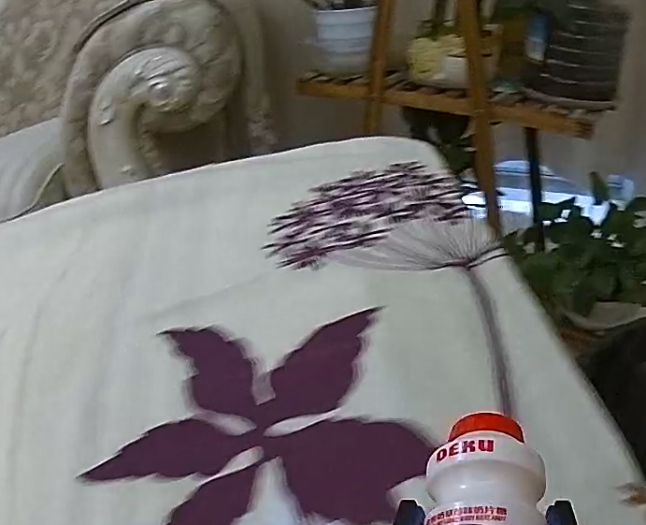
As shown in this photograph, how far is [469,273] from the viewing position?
251 millimetres

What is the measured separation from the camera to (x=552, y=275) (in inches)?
35.16

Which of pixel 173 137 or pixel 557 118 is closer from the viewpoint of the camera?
pixel 557 118

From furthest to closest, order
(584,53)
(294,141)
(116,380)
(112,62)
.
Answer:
(294,141), (112,62), (584,53), (116,380)

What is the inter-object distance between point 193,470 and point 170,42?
82.3cm

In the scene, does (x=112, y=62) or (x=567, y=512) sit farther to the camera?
(x=112, y=62)

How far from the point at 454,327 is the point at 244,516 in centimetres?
10.9

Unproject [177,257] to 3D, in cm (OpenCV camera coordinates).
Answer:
(-8.0, -0.5, 30.8)

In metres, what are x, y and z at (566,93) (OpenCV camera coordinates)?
(0.367, -0.286, 0.842)

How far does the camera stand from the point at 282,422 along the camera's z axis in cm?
19.6

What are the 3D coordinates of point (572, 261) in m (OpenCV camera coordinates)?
(0.420, -0.010, 0.919)

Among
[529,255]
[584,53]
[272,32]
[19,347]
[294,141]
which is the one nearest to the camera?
[19,347]

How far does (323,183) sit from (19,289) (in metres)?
0.197

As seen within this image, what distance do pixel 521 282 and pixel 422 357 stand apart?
0.224 feet

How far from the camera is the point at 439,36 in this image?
3.074 ft

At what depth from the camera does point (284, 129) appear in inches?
63.32

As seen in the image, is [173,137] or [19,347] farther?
[173,137]

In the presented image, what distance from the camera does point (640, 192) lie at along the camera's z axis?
146.9cm

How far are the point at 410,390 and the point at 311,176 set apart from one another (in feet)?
0.659

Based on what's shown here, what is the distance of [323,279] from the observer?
26.2 cm

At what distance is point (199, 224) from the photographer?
1.101 ft

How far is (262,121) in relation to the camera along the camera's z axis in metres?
1.173

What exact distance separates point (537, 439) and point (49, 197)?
3.208 ft
